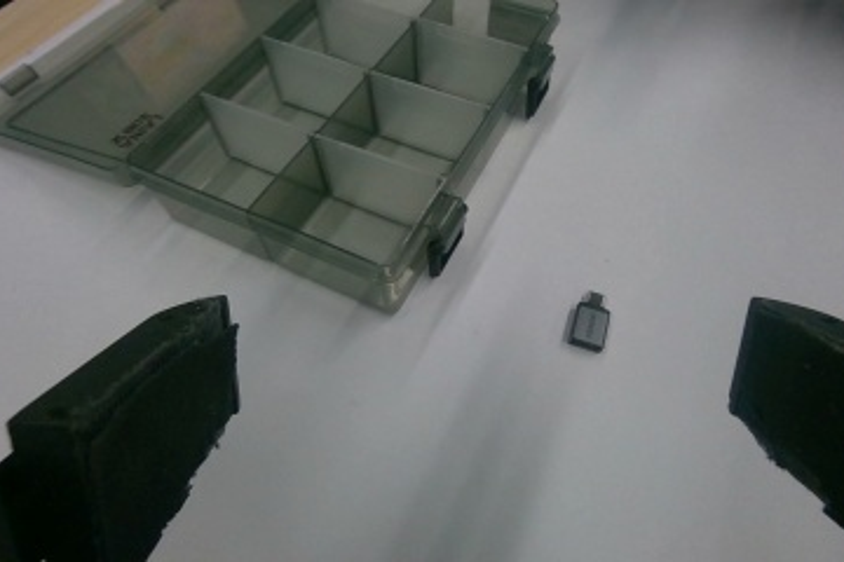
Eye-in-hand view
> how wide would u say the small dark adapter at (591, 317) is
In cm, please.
Something like 1.6 cm.
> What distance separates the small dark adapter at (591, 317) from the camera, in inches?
It's 8.6 in away.
